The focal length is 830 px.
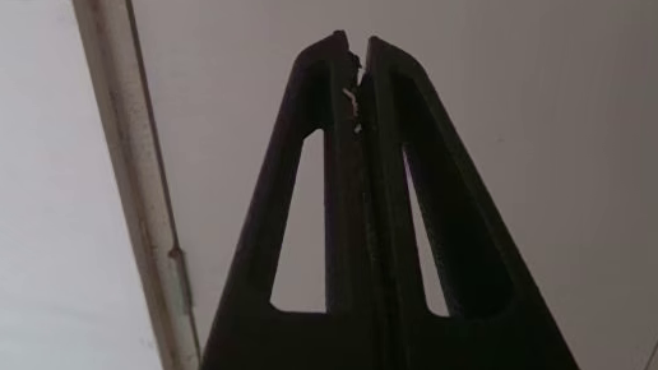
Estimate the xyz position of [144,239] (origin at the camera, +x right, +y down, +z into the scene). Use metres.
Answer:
(-0.181, 0.052, 0.823)

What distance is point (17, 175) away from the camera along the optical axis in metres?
0.73

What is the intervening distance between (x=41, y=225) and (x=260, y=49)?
294 millimetres

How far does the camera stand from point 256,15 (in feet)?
2.06

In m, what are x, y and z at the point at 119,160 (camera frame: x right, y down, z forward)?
(-0.185, -0.023, 0.729)

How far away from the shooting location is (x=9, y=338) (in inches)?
37.03

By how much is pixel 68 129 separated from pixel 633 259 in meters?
0.53

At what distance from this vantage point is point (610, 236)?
79.0 cm

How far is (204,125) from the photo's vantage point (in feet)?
2.36

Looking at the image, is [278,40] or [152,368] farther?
[152,368]

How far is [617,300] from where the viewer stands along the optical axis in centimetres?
86.2

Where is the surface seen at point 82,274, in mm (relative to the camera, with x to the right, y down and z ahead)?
(-248, 89, 838)

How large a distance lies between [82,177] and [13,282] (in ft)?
0.65

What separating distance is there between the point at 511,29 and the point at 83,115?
0.35 meters

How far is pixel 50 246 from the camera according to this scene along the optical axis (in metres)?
0.81

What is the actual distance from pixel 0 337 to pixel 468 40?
63.5 cm

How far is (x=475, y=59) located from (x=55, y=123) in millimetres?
346

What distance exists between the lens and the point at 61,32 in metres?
0.61

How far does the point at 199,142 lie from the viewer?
2.403ft

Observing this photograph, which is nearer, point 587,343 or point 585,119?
point 585,119
